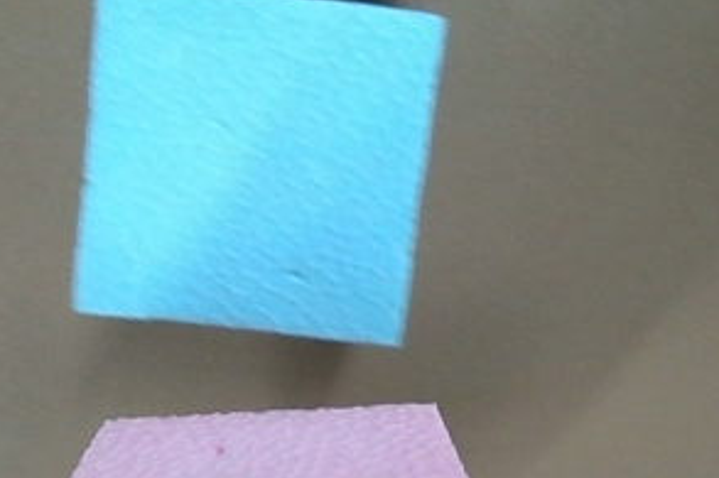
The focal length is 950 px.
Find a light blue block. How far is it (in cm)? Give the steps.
Location: (261, 121)
Endpoints: (89, 139), (424, 186)
Apparent size = sqrt((424 - 89)^2 + (186 - 139)^2) = 338 px
Physical size: about 5.8 cm
Distance from the camera = focal length * physical size / apparent size = 950 * 5.8 / 338 = 16.3 cm
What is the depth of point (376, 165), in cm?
16.6
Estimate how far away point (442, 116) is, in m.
0.223
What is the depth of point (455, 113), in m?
0.223
